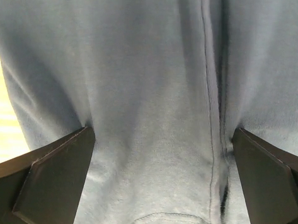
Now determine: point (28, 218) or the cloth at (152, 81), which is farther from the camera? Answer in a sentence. Between point (28, 218) and the cloth at (152, 81), the greater distance from the camera belongs to the cloth at (152, 81).
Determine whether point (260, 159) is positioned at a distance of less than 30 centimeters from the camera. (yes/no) Yes.
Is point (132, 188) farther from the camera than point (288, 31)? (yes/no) Yes.
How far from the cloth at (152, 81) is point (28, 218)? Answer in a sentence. The 3D distance between point (28, 218) and the cloth at (152, 81) comes to 8.1 centimeters.
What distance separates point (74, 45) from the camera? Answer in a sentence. Measured from the camera, point (74, 45) is 12.6 centimeters away.
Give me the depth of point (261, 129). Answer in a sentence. The distance between the lens and point (261, 129) is 13.7 centimeters.
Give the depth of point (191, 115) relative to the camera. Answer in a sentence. The camera sees point (191, 115) at a depth of 13.7 centimeters.
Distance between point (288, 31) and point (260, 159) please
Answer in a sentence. A string stretched from point (288, 31) to point (260, 159) would measure 6.2 centimeters.
